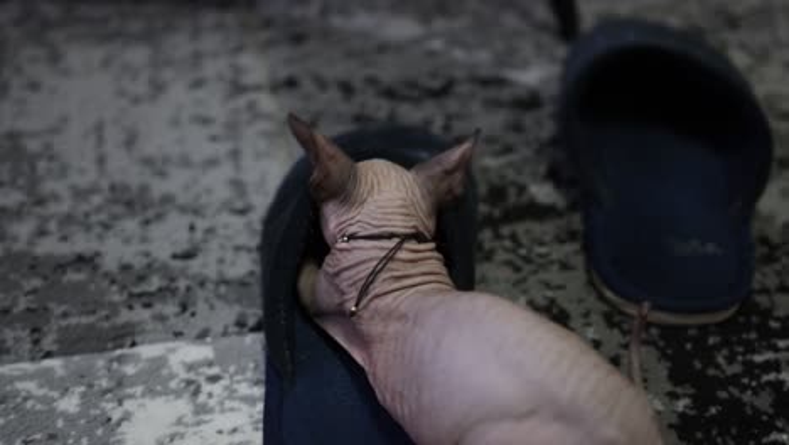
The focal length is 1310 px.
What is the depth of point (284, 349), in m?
0.678
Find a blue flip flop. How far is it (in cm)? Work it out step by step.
Pixel: (665, 169)
Edge pixels: (634, 21), (695, 321)
Apparent span = √((695 - 634)² + (321 - 21)²) = 306 px
Actual span ≈ 19.0 cm
Distance = focal length · actual span / apparent span = 1310 · 19.0 / 306 = 81.3 cm
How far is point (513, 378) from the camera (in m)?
0.582
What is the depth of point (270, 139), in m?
0.881
